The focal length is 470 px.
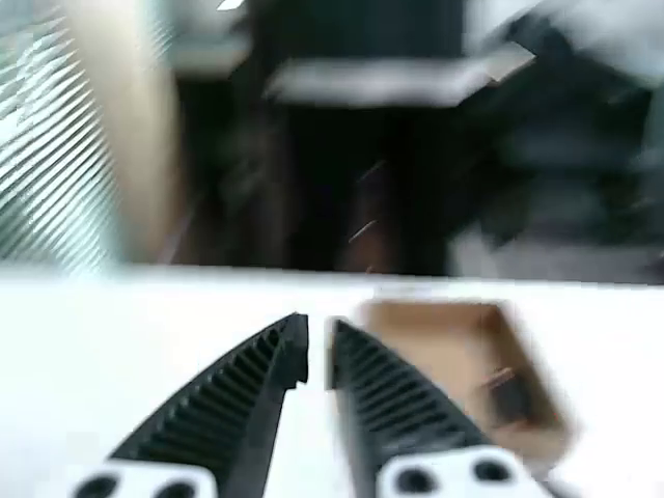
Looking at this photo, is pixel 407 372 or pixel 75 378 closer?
pixel 407 372

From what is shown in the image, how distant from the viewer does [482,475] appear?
2.91 inches

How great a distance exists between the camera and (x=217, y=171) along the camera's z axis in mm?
1802

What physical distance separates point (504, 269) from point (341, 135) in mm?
960

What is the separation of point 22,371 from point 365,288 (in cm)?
34.9

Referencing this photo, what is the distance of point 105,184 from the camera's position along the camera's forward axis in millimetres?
991

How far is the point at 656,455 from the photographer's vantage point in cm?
38.4

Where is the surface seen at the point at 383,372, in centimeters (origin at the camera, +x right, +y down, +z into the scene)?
(1.1, 2.7, 10.1)

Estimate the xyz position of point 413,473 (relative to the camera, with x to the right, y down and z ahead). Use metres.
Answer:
(0.012, 0.035, 0.073)

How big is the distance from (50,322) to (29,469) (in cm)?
16.5

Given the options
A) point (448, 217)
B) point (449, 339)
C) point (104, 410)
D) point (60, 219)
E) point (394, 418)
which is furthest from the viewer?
point (448, 217)

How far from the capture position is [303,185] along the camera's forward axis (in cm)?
100.4

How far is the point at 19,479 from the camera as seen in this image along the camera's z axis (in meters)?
0.348

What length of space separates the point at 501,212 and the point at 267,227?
1.042 m

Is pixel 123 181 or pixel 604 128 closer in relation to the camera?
pixel 123 181

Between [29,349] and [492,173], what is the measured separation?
1951 mm

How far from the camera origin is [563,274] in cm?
159.2

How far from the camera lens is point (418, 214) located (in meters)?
1.007

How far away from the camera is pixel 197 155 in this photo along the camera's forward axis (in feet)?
5.195

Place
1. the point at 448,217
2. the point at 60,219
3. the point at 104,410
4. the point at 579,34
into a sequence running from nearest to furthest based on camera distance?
the point at 104,410
the point at 60,219
the point at 448,217
the point at 579,34

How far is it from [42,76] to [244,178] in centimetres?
105.0

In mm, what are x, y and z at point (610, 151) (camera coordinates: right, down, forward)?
(929, -322, 1574)

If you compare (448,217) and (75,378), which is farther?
(448,217)
